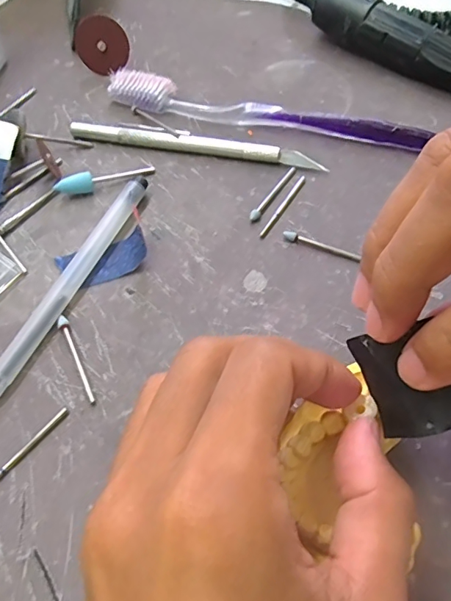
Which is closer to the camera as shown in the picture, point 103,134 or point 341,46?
point 103,134

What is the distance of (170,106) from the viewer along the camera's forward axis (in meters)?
0.270

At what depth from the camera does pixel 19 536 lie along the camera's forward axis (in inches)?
6.29

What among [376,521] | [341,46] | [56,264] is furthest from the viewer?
[341,46]

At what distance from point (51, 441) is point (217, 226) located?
0.391ft

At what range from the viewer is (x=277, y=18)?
32.2 centimetres

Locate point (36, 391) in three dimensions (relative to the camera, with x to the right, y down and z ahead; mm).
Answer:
(-74, 36, 188)

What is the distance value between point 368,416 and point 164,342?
0.288ft

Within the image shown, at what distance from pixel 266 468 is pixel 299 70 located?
0.266 m

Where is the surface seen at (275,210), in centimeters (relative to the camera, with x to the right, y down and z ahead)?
(2.4, -4.4, 23.4)

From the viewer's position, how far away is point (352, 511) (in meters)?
0.128

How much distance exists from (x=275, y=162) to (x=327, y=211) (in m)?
0.040

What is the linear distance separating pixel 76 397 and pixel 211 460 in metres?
0.101

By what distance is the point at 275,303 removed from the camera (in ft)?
0.680

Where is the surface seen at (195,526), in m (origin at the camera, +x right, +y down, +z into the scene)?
(-0.006, 0.043, 0.091)

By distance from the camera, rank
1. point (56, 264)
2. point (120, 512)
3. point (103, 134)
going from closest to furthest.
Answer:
point (120, 512) < point (56, 264) < point (103, 134)

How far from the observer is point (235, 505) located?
0.309ft

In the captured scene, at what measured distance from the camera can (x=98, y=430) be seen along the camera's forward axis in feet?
0.589

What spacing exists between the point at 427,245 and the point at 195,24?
28.2cm

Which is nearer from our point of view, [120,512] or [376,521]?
[120,512]

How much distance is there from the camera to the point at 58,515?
0.164 m

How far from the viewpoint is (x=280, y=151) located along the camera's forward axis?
248mm

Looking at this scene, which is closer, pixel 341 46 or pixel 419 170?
pixel 419 170
